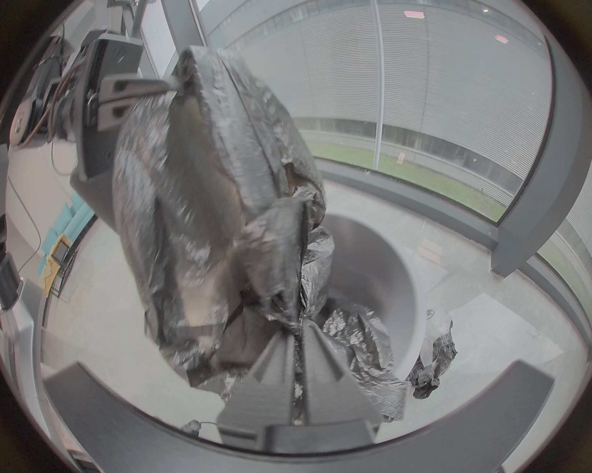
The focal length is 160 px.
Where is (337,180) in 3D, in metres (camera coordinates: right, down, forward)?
(0.168, -0.226, 0.605)

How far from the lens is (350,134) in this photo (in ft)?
1.684

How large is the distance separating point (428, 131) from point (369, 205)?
11.97 inches

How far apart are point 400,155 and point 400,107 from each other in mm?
158

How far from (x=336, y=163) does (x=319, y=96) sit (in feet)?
0.905

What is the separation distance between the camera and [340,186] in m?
0.604

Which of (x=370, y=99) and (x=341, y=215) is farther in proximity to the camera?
(x=370, y=99)

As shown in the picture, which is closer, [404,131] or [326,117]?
[404,131]

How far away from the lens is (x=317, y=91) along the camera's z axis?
45.9cm

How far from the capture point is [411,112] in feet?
1.061

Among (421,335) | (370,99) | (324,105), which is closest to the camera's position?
(421,335)

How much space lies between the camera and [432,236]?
39.0cm

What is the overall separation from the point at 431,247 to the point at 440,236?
6.2 centimetres

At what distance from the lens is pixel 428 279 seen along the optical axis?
328mm

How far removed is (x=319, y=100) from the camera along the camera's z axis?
0.481 m

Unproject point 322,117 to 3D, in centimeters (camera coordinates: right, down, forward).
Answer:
(10.6, -46.7, 53.1)

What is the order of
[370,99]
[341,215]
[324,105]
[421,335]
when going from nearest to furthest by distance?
[421,335] < [341,215] < [370,99] < [324,105]

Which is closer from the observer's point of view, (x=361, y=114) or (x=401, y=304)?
(x=401, y=304)

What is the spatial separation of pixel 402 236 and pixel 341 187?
29.8cm

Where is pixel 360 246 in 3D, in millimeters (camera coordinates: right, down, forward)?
(84, 12, 197)

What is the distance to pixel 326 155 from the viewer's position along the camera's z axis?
65.5 centimetres

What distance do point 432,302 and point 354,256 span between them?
0.949 feet

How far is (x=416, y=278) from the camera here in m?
0.130
